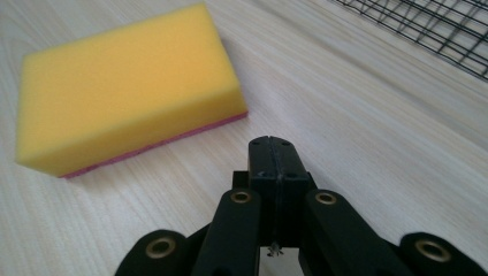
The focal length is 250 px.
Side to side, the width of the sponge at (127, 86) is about 0.072 metres.
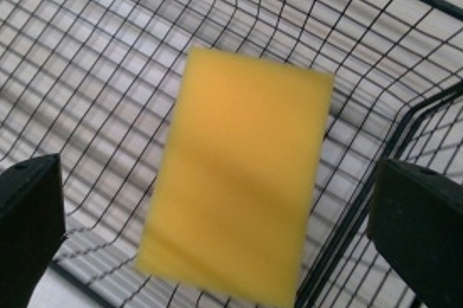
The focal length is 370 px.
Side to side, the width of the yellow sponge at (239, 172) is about 0.065 metres.
